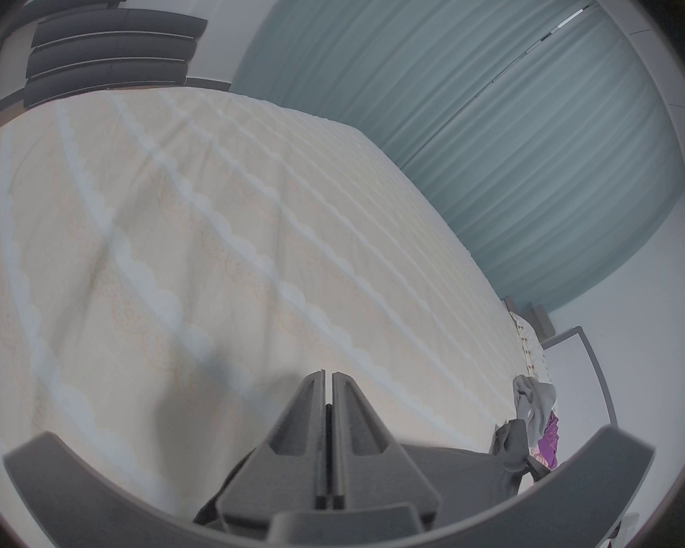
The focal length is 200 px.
The camera depth at point (371, 115) is 114.2 cm.
The actual distance between point (166, 167) and point (396, 393) is close to 30.9 cm.
The distance from the camera to point (373, 90) exceeds that to point (166, 167) by 91.7 cm.
As for point (455, 191) and point (396, 393), the farther away is point (455, 191).
From the lens, point (320, 322) is about 16.7 cm away.
The camera sees point (298, 226) at a depth of 21.4 cm.
Measured point to point, point (371, 115) and point (373, 90) are 17.8 cm apart.
